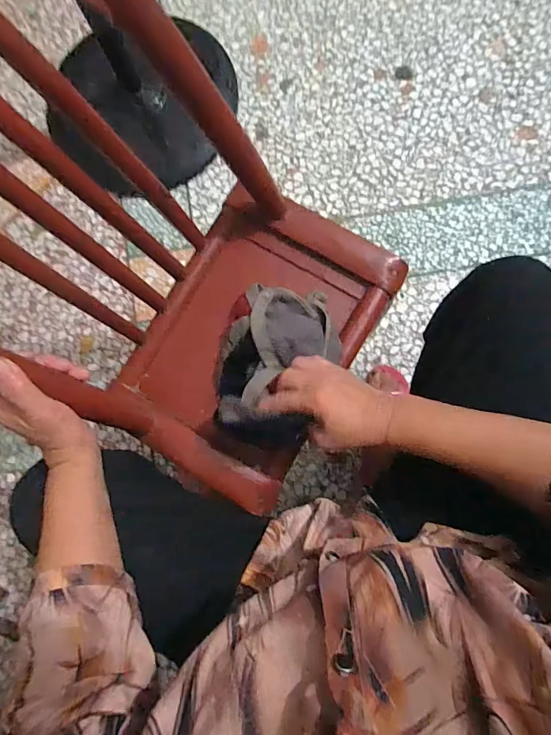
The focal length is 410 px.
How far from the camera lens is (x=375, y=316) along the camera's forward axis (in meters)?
0.534

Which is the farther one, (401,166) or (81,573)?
(401,166)

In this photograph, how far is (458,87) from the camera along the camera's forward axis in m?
0.891

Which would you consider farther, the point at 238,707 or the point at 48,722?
the point at 48,722

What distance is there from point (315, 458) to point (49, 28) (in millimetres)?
1220

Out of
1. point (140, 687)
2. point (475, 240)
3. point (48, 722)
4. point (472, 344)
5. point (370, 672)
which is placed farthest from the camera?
point (475, 240)

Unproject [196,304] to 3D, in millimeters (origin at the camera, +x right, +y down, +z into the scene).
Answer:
(-109, -87, 562)

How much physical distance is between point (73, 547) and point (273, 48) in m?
1.085

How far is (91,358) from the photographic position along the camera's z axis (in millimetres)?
883

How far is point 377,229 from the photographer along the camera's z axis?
34.22 inches

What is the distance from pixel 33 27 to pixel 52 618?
132.6 centimetres

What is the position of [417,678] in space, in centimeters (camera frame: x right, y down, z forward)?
(7.8, 17.1, 22.4)

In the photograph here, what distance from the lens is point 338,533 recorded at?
0.441m

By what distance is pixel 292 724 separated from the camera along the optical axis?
0.236 meters

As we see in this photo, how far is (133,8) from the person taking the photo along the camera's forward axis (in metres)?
0.329

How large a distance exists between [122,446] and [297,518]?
19.94 inches

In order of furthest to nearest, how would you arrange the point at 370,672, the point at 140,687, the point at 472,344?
the point at 472,344, the point at 140,687, the point at 370,672

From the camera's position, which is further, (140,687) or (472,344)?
(472,344)

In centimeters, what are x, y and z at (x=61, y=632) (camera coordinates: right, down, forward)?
(-17.0, 21.1, 32.4)

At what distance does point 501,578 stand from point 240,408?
0.273m

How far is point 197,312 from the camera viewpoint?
22.20 inches

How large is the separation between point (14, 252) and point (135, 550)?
36.9 cm

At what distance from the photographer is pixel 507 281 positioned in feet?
1.433
